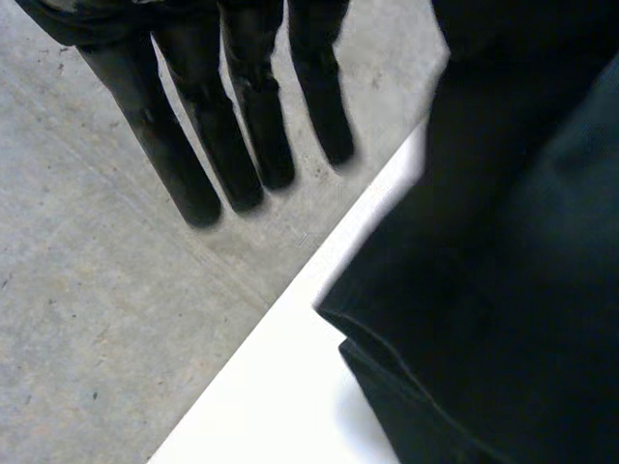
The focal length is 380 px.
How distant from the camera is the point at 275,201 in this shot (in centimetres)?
56.0

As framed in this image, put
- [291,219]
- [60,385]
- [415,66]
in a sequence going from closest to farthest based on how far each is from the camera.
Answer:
1. [60,385]
2. [291,219]
3. [415,66]

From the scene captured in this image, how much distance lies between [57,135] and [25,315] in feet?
0.717

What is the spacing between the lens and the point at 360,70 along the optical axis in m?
0.648

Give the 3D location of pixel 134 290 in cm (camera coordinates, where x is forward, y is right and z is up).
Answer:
(47.6, -22.1, -7.0)

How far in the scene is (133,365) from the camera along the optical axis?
1.522 feet

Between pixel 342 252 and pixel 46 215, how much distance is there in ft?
1.173

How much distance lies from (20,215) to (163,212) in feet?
0.518

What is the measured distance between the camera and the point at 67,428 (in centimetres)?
43.1

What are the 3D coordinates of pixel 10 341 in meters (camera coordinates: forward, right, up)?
(0.422, -0.337, -0.120)

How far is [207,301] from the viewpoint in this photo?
50.6 cm

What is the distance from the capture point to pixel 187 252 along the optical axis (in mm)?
505

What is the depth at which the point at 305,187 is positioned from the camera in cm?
58.1

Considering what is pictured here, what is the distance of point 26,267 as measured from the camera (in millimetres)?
436

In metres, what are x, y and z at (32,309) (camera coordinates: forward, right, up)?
(0.433, -0.320, -0.086)

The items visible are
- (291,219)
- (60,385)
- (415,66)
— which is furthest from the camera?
(415,66)

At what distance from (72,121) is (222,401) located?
0.388 m

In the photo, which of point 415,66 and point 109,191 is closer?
point 109,191

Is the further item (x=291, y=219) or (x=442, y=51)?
(x=442, y=51)

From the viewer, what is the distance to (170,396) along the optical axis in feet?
1.558

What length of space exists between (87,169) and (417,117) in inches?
20.96

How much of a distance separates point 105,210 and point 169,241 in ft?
0.281

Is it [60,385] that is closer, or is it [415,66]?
[60,385]
